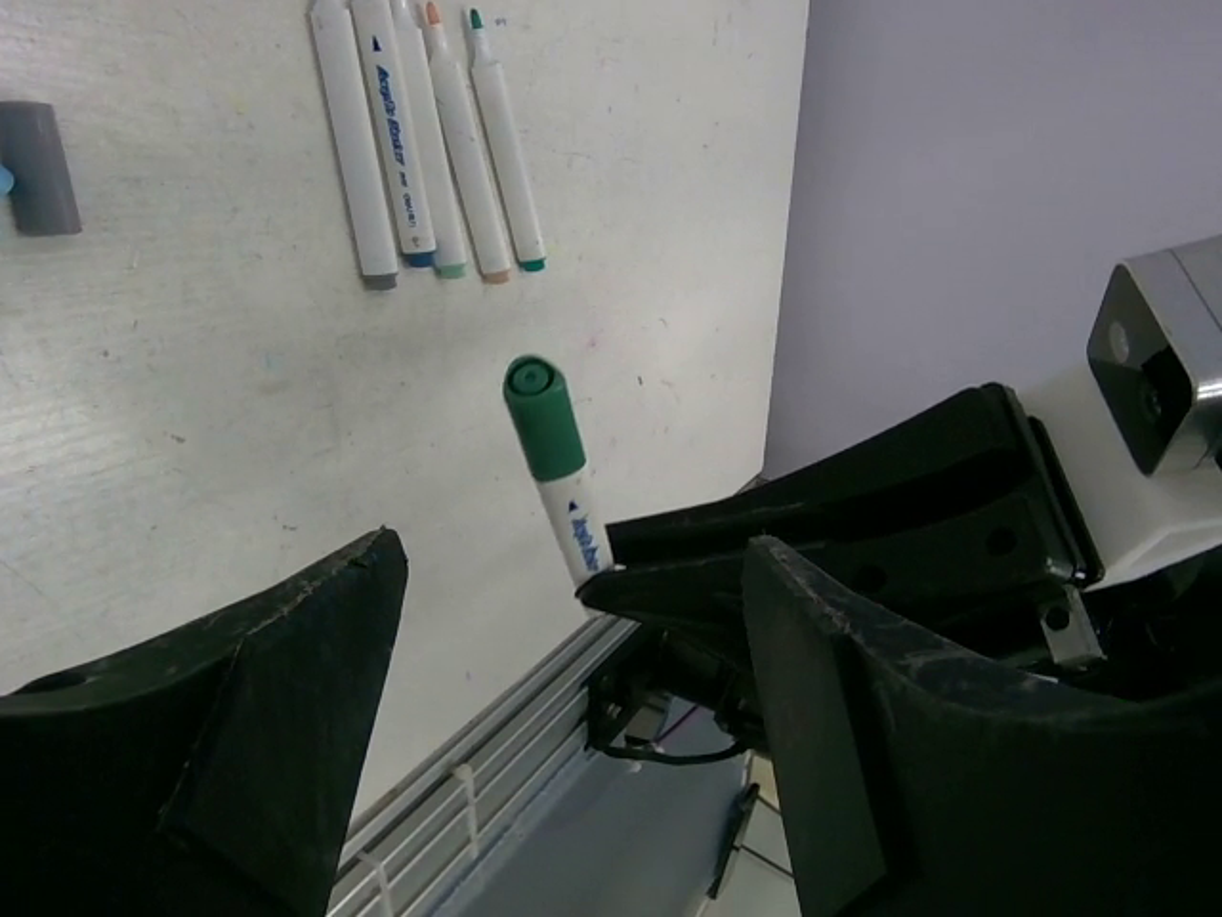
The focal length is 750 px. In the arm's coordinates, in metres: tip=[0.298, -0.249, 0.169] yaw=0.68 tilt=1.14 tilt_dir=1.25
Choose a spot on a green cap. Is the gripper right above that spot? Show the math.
Green cap: pixel (545, 417)
Where the gripper would land: (127, 430)
Offset right in the picture ≈ 0.007 m
Offset up in the picture ≈ 0.024 m
Picture right, in the arm's axes = (cos(yaw), sin(yaw)) = (cos(0.68), sin(0.68)) = (0.778, 0.629)
Picture up, in the arm's axes = (-sin(yaw), cos(yaw)) = (-0.629, 0.778)
Move = offset right × picture right + offset up × picture up = 0.007 × (0.778, 0.629) + 0.024 × (-0.629, 0.778) = (-0.010, 0.023) m
Target = tip + move = (0.298, -0.249) + (-0.010, 0.023) = (0.288, -0.226) m
Length of the move = √((-0.010)² + 0.023²) = 0.025 m
Lined up (within 0.02 m)? 0.025 ≥ 0.02, so no
